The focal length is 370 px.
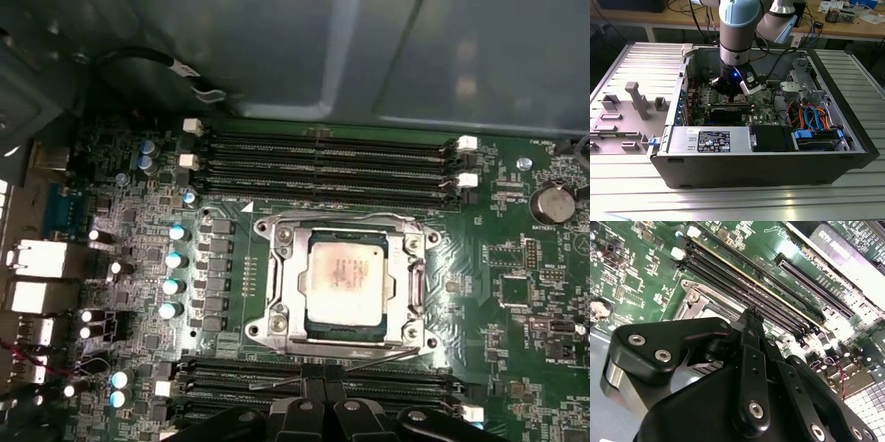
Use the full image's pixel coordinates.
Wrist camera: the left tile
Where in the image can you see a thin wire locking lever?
[390, 358]

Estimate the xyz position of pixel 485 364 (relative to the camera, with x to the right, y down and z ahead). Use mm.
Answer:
(101, 73, 190)

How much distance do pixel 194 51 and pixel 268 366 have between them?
6.13 inches

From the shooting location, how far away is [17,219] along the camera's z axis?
0.568 ft

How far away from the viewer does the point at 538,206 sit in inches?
7.81

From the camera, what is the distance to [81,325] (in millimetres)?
194

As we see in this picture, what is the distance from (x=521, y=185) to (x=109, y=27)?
0.220 metres

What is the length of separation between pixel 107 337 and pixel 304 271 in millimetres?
106

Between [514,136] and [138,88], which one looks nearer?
[138,88]

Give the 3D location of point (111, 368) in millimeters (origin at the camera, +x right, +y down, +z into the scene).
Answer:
(-97, 75, 190)

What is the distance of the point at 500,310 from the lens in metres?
0.195

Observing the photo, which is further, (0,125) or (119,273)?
(119,273)

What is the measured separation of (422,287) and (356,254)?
0.038 m

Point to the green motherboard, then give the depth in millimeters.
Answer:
(517,276), 198 millimeters

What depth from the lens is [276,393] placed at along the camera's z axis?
18.0cm

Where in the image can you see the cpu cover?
[281,276]

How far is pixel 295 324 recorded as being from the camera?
187 millimetres

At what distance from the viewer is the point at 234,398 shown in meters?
0.184

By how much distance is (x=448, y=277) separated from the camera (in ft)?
0.648

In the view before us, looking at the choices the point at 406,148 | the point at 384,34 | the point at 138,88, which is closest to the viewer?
the point at 384,34
